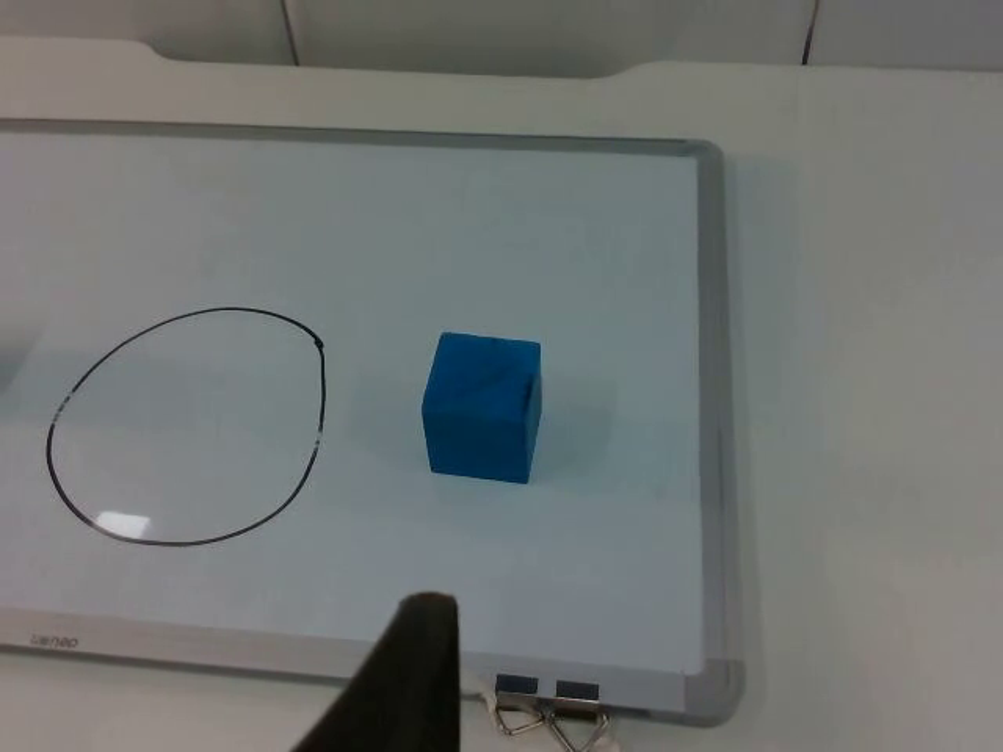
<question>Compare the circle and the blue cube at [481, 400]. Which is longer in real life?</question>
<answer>the circle</answer>
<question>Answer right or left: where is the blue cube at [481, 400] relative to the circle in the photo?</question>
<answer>right</answer>
